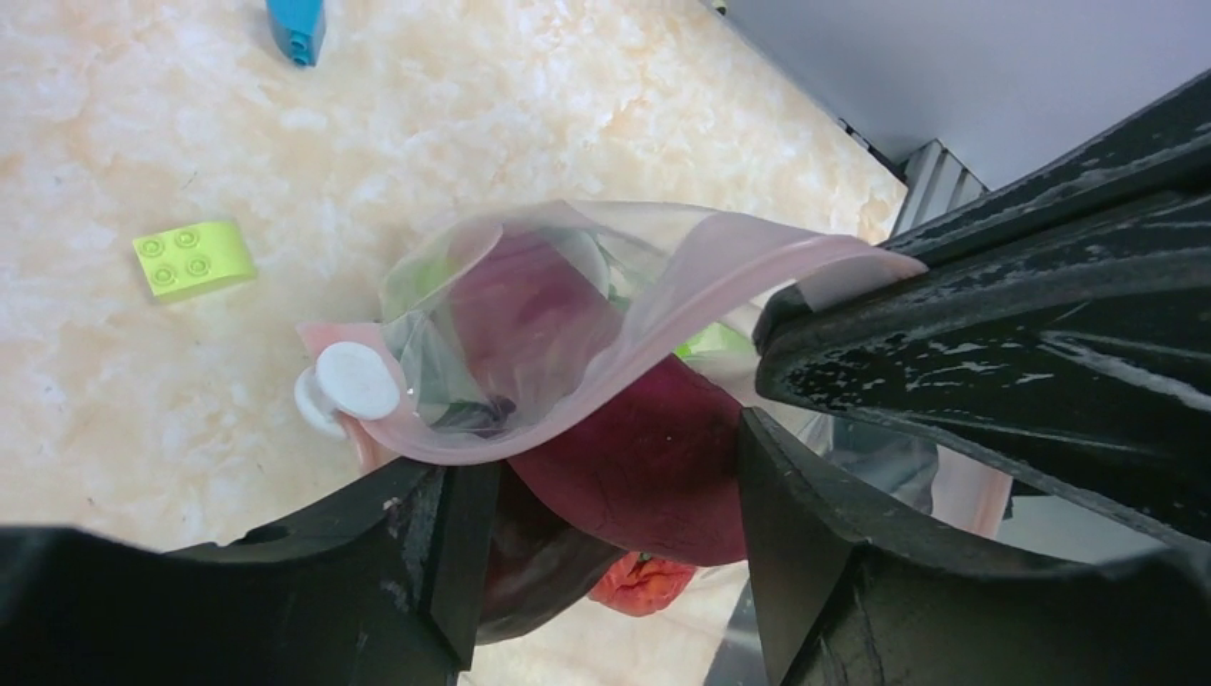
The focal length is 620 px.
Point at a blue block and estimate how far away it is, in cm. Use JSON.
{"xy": [300, 50], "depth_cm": 37.0}
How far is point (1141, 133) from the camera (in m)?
0.075
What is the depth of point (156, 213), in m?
0.337
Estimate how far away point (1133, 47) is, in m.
0.462
